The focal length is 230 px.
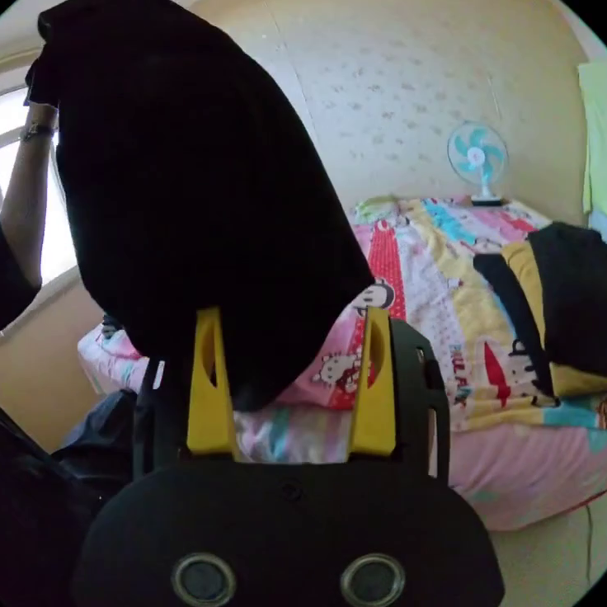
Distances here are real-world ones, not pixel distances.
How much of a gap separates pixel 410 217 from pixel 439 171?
0.55 metres

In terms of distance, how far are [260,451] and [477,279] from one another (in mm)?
580

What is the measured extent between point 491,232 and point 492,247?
0.17 meters

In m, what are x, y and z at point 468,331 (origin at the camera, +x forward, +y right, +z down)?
(0.353, 0.295, 0.048)

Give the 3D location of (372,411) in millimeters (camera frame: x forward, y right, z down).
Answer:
(68, 23, 34)

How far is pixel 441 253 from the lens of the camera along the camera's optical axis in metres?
0.63

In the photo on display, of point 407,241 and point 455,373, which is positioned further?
point 407,241

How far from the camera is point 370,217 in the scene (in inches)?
45.23

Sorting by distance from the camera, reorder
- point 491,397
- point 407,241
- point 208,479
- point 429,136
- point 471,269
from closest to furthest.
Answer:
point 208,479, point 491,397, point 471,269, point 407,241, point 429,136

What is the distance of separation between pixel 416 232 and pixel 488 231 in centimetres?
28.8

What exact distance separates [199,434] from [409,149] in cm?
164.6

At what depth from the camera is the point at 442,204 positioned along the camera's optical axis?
1129mm

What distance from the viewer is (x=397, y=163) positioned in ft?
4.11

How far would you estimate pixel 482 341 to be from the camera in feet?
1.06

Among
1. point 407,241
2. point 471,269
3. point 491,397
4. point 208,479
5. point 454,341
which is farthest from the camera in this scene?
point 407,241

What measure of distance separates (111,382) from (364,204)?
1.47m

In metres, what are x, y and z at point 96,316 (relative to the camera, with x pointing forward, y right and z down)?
(1.133, -1.343, 0.070)

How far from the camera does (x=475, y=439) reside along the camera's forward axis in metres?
0.20

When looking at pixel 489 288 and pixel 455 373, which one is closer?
pixel 455 373

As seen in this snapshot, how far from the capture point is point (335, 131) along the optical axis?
125.8 cm

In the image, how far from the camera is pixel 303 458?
268 millimetres

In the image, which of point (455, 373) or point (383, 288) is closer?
point (455, 373)

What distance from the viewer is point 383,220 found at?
108.0cm
